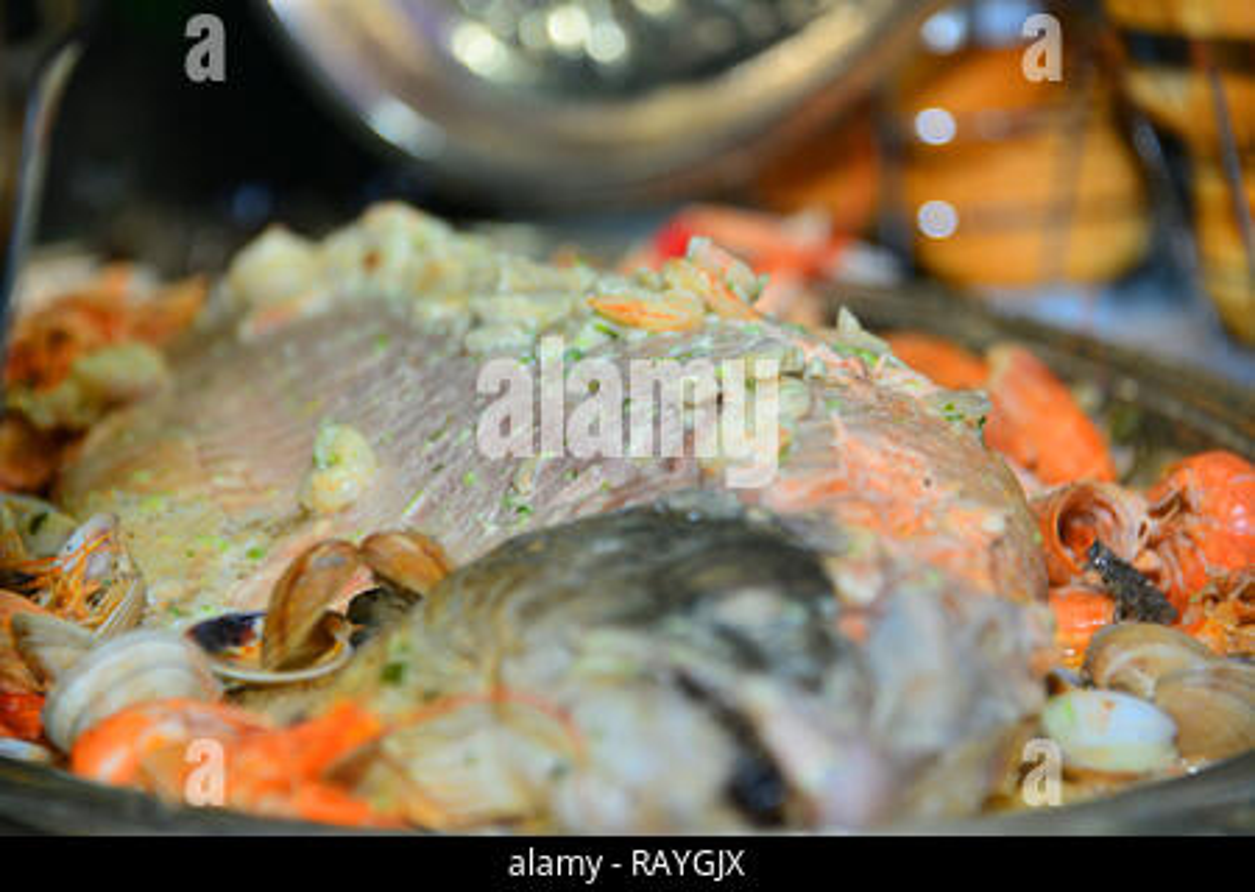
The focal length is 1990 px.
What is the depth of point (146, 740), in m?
0.47
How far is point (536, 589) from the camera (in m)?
0.47
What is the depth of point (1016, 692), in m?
0.45
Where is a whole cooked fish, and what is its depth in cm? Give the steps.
Position in the image: (598, 550)
Edge pixels: (112, 416), (1033, 684)
Apparent span = sqrt((1033 - 112)**2 + (684 - 416)**2) = 959 px
Real span ~ 23.2 cm
Depth = focal length * real span / apparent span = 1990 * 23.2 / 959 = 48.1 cm
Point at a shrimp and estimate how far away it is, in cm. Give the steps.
Position in the image: (244, 751)
Edge pixels: (76, 742), (389, 820)
Apparent span = sqrt((389 - 76)**2 + (820 - 742)**2) = 323 px
Real span ~ 7.6 cm
Depth = focal length * real span / apparent span = 1990 * 7.6 / 323 = 46.8 cm
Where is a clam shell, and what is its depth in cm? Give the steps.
Position in the image: (124, 681)
Edge pixels: (46, 712), (199, 653)
Apparent span = sqrt((199 - 46)**2 + (712 - 653)**2) = 164 px
Real span ~ 4.1 cm
Depth = focal length * real span / apparent span = 1990 * 4.1 / 164 = 49.7 cm
